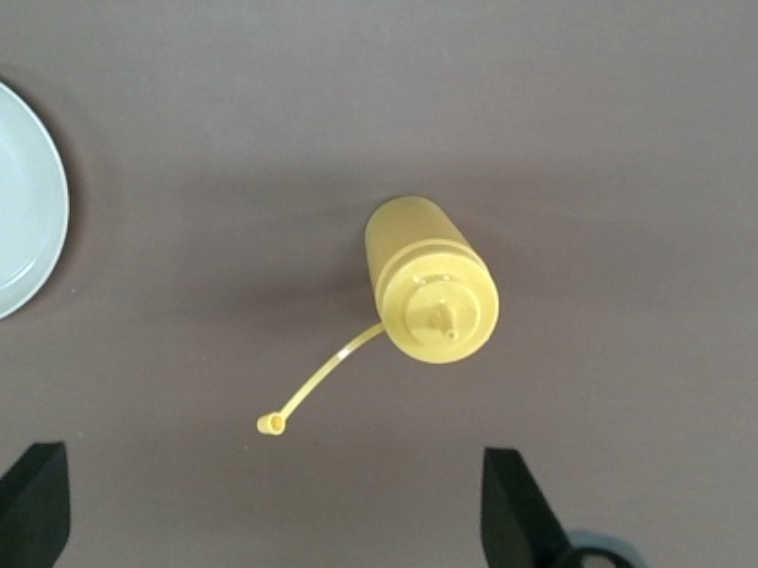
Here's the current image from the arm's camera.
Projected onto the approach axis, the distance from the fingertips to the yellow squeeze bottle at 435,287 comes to 0.194 m.
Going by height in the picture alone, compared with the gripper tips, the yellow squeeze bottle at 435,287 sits higher.
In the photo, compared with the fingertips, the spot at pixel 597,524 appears lower.
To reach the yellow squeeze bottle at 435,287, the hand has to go right.
